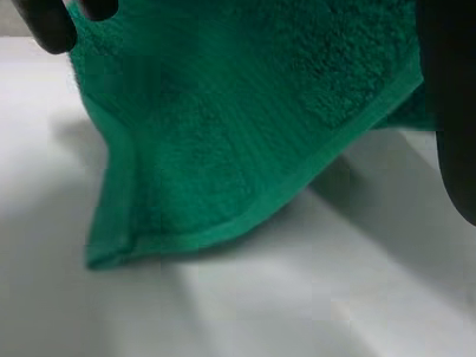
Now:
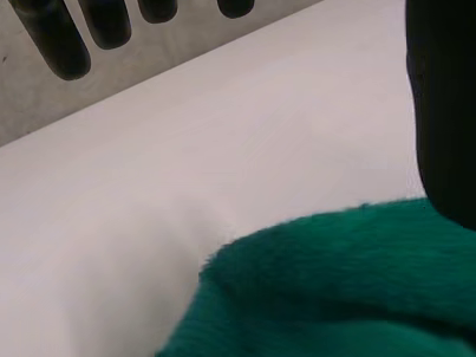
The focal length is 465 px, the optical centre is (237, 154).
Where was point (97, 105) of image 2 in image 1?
[20, 39]
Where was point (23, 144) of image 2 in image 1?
out of view
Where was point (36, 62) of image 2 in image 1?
out of view
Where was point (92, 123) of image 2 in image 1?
[1, 50]
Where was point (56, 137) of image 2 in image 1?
out of view
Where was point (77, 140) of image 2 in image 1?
out of view
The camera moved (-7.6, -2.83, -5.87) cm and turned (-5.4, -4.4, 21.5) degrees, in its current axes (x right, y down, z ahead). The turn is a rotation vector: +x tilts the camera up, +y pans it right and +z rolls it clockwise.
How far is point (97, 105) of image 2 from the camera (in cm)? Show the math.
Same point in image 1: (20, 39)
Lens distortion: small
Without the rotation = (20, 39) rotated by (5.4, 4.4, -21.5) degrees = (23, 78)
Shift in x = 23 - 97 = -74 px
Pixels from centre = 23 - 237 = -214 px
Depth = (focal length * move right - pixels from centre * move ahead) / shift = (465 * (-7.6) - (-214) * (-5.87)) / (-74) = (-3534 - 1256.18) / (-74) = -4790.18 / (-74) = 64.7 cm
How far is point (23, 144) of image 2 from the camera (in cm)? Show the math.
Same point in image 1: out of view, so can't triangulate
Estimated depth ≈ 59.1 cm
